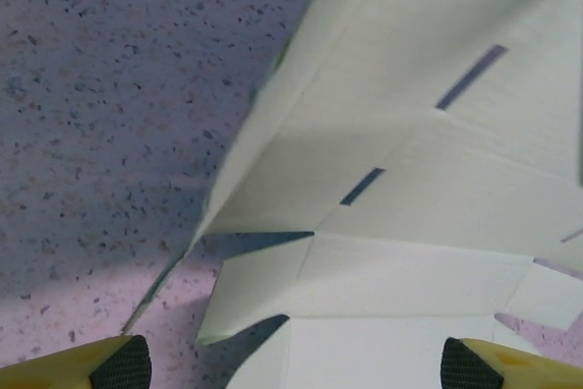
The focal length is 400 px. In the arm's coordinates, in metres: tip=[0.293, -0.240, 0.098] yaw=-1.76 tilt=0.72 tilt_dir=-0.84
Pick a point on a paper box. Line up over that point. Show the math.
Paper box: pixel (370, 376)
Where the gripper would land: (201, 306)
Error right in the picture ≈ 0.080 m
Error up in the picture ≈ -0.038 m
Picture right, in the arm's axes = (cos(yaw), sin(yaw)) = (cos(-1.76), sin(-1.76)) = (-0.188, -0.982)
Picture up, in the arm's axes = (-sin(yaw), cos(yaw)) = (0.982, -0.188)
Move = error right × picture right + error up × picture up = 0.080 × (-0.188, -0.982) + (-0.038) × (0.982, -0.188) = (-0.052, -0.071) m
Goal = tip + move = (0.293, -0.240) + (-0.052, -0.071) = (0.241, -0.311) m
Distance to move = √((-0.052)² + (-0.071)²) = 0.088 m
Lined up to begin with (within 0.02 m)? 0.088 ≥ 0.02, so no
